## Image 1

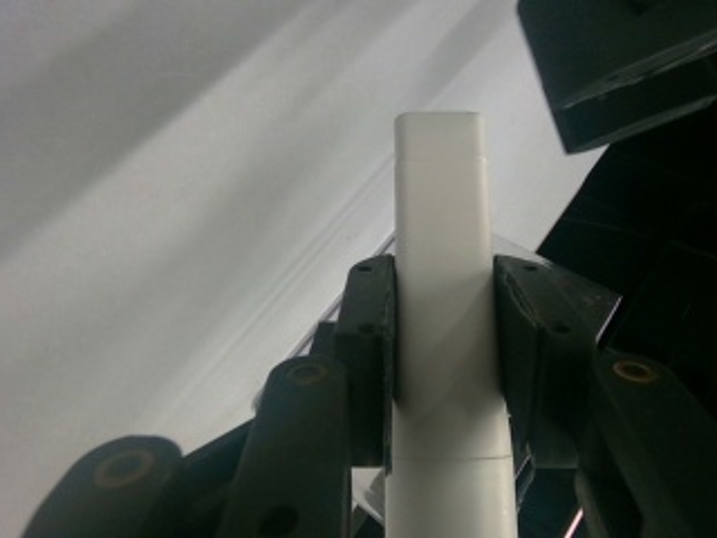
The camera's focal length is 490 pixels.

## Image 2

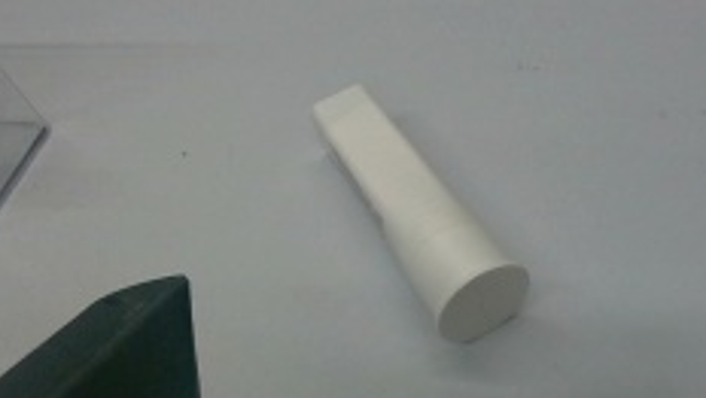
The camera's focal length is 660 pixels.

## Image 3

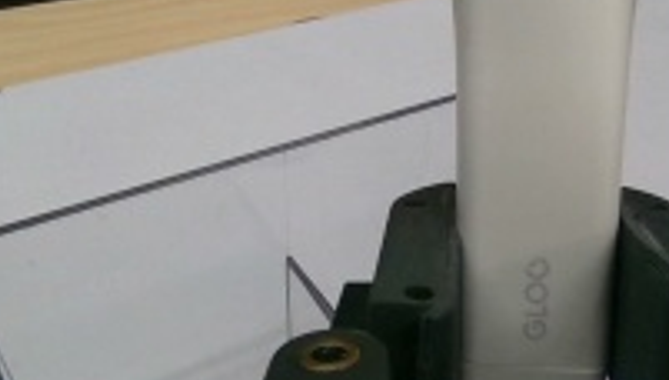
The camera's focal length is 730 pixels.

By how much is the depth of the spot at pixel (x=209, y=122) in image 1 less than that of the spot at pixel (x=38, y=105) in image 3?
15.7 cm
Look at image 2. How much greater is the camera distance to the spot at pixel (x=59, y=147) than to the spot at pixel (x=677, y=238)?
about 8.8 cm
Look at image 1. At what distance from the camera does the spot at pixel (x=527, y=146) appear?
about 30.9 cm
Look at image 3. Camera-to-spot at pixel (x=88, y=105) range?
about 28.4 cm
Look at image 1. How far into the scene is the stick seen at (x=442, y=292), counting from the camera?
about 7.8 cm
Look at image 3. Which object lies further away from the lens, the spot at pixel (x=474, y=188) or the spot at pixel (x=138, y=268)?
the spot at pixel (x=138, y=268)
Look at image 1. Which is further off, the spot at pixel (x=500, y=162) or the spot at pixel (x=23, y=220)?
the spot at pixel (x=500, y=162)
